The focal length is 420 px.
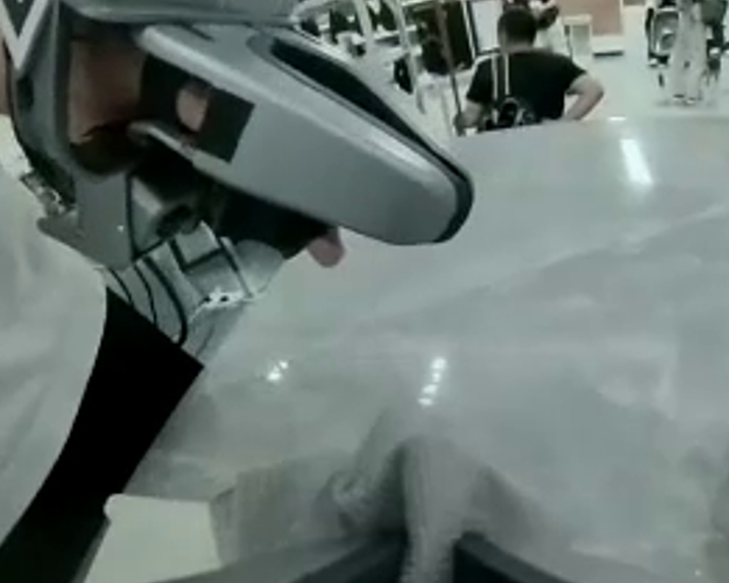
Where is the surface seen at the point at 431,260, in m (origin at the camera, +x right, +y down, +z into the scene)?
(0.058, -0.027, 0.362)

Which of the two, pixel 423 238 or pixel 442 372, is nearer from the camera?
pixel 423 238

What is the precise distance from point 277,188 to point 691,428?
0.703 feet

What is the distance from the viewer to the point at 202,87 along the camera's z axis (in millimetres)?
113

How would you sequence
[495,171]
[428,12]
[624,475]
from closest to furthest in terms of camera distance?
[624,475] → [495,171] → [428,12]

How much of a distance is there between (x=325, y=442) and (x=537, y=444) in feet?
0.40

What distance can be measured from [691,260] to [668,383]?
0.413 feet

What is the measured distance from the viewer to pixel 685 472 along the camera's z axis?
5.87 inches

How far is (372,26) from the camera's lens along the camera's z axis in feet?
8.32

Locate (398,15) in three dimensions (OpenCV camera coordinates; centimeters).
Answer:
(17.2, -179.3, 248.0)

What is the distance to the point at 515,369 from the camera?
0.773 feet

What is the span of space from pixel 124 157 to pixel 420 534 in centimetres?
15.8

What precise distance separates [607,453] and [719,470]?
2.16 inches

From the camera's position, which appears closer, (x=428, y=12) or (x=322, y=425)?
(x=322, y=425)

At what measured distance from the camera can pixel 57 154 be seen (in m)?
0.13

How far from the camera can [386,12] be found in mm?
2535

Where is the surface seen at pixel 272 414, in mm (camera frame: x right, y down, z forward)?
(-62, 81, 273)

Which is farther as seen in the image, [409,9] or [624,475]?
[409,9]

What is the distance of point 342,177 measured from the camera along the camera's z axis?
11.3 cm

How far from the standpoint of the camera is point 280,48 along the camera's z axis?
149 millimetres

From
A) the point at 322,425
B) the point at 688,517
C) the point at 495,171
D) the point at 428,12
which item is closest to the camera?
the point at 688,517

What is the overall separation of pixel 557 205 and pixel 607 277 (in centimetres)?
12.7

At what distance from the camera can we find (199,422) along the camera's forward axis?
0.950 ft
